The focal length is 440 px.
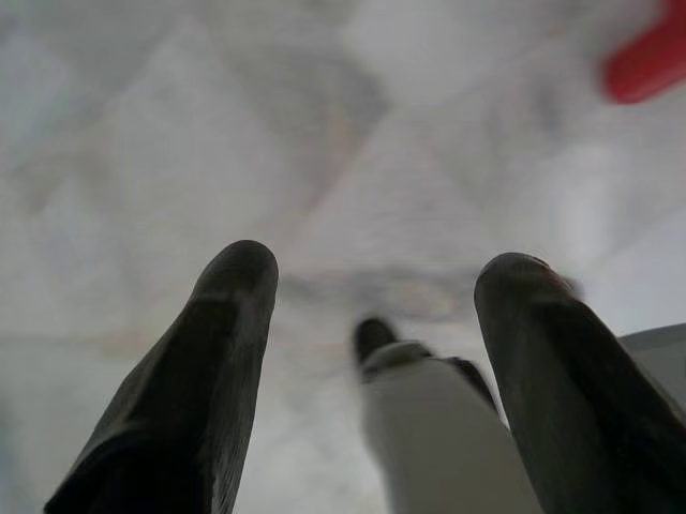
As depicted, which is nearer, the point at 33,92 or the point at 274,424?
the point at 274,424

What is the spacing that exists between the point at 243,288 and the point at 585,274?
0.67m

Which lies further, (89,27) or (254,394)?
(89,27)

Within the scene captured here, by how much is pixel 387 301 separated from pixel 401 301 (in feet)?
0.07

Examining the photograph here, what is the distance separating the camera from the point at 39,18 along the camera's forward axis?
82.7cm

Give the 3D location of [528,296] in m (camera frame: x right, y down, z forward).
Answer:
(0.034, 0.008, 0.082)

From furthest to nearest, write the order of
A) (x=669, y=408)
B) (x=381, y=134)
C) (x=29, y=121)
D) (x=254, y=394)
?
1. (x=29, y=121)
2. (x=381, y=134)
3. (x=254, y=394)
4. (x=669, y=408)

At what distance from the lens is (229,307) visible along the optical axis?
0.07m

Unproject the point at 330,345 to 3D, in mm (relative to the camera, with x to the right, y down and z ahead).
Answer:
(-24, 134, 643)

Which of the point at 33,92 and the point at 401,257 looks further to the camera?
the point at 33,92

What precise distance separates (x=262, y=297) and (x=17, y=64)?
1021 millimetres

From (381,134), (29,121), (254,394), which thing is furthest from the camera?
(29,121)

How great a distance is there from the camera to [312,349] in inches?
25.32

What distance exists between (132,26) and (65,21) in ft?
0.43

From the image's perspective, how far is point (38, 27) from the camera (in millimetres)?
827

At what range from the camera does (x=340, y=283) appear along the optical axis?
63.9cm

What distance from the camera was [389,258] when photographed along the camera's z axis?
0.64 metres

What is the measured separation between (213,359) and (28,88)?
101.6 cm

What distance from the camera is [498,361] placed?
9.3 centimetres

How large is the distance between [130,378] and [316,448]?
64.8 centimetres

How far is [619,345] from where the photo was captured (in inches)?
2.63

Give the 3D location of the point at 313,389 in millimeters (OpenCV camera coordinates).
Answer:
(-50, 200, 645)

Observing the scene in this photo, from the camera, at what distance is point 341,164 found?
2.089 ft
